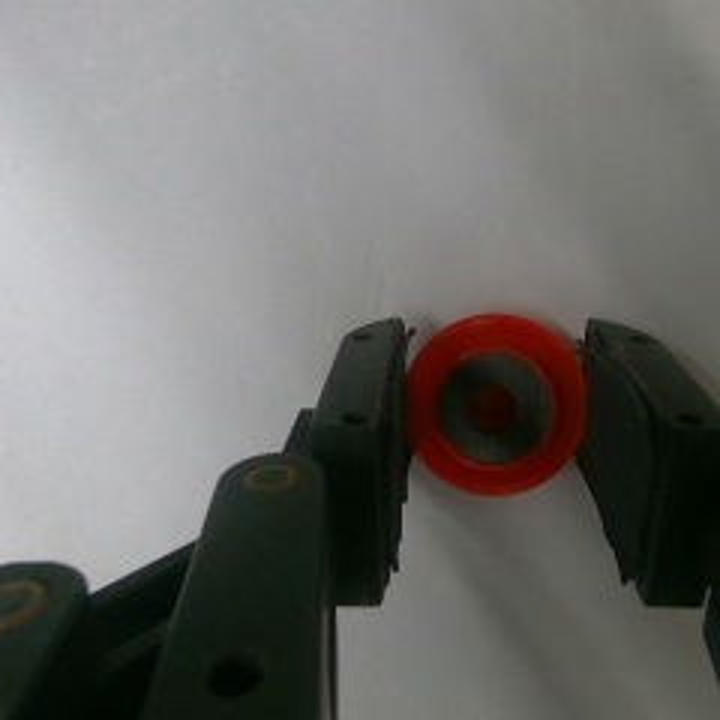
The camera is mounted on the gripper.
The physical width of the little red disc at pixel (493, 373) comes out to 24 mm.
